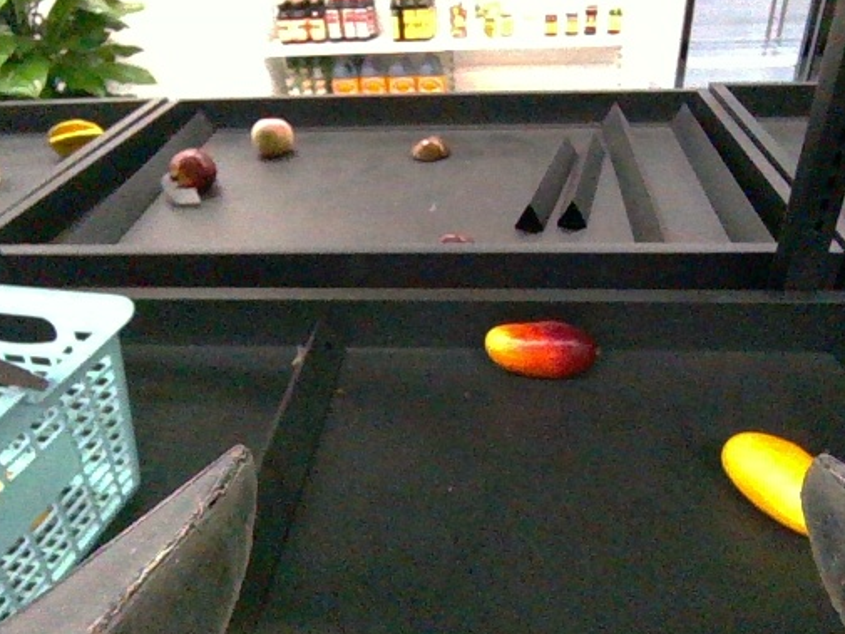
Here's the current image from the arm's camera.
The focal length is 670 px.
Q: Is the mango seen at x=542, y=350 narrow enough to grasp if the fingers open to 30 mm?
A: No.
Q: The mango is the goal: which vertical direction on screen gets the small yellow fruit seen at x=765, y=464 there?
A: Up.
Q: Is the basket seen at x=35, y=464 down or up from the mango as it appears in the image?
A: Down.
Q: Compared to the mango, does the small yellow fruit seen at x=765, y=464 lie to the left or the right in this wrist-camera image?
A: Right.
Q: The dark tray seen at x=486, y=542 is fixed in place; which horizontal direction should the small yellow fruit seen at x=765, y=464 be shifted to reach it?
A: Left.
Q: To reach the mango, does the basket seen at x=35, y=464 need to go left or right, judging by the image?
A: Right.
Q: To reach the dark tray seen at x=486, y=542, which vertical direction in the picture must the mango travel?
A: Down.
